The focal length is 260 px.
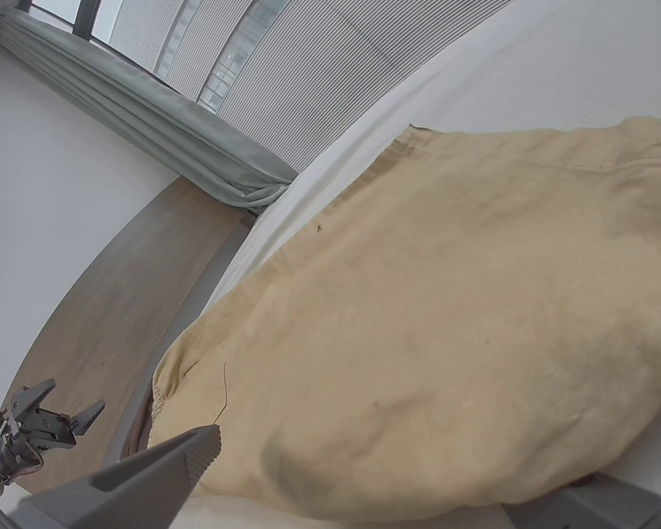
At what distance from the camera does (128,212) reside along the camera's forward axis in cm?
98.3

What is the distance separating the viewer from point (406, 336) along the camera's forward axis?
86mm

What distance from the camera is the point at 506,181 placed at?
0.340 ft

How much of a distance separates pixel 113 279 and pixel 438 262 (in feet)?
3.625

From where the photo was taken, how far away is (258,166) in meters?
1.160

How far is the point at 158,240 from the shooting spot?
97.9 cm

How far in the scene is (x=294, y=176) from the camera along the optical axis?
1.236 m

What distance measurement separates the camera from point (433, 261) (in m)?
0.107

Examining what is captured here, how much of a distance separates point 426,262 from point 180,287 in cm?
106.2

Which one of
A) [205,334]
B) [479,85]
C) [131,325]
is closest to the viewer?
[479,85]

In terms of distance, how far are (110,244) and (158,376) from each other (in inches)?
34.19

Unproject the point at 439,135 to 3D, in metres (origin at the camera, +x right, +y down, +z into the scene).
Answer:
(0.087, -0.107, 0.193)

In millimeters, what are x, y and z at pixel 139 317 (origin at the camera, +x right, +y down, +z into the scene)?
(-697, 172, 801)

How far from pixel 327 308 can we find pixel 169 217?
1189 mm

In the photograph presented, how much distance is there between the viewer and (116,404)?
2.020 feet

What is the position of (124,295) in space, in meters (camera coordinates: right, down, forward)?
(-0.762, 0.092, 0.802)

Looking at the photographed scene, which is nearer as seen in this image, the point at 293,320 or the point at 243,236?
the point at 293,320

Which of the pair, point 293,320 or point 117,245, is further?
point 117,245

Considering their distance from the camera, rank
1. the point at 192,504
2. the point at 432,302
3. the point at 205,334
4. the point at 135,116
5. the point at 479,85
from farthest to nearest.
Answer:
the point at 135,116 > the point at 205,334 > the point at 479,85 > the point at 192,504 > the point at 432,302

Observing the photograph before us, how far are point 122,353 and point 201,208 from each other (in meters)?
0.740

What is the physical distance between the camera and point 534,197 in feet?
0.288

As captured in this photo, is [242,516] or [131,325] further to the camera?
[131,325]

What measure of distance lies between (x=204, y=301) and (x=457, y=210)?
3.451 feet
